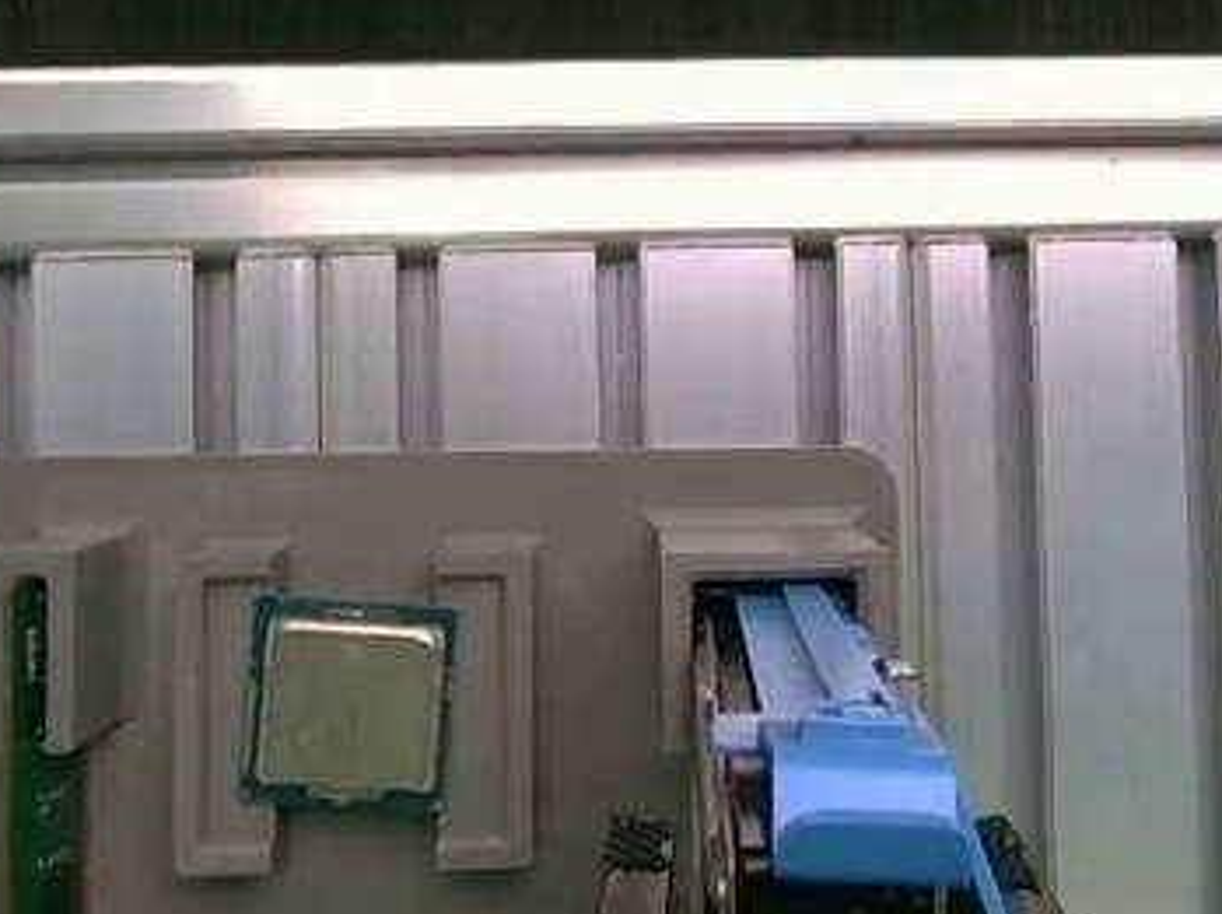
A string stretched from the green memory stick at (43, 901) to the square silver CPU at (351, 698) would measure 6.2 centimeters.
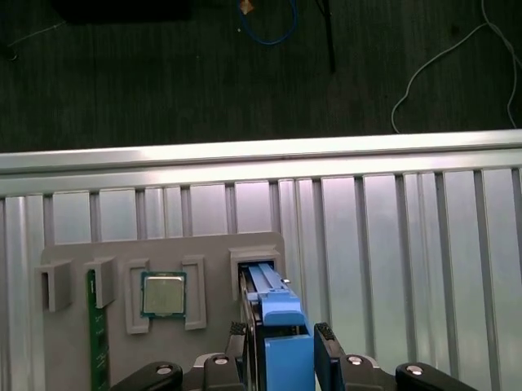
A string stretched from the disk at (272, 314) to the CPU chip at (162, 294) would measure 15.3 centimeters.
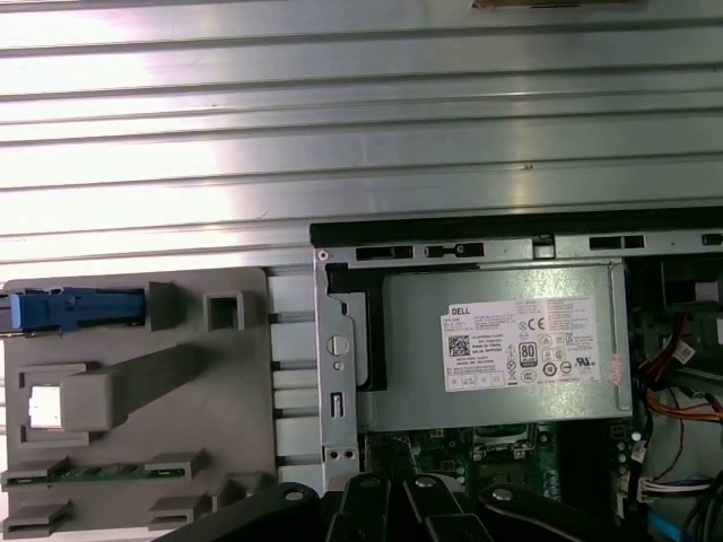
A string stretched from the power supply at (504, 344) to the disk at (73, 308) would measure 23.4 centimeters.
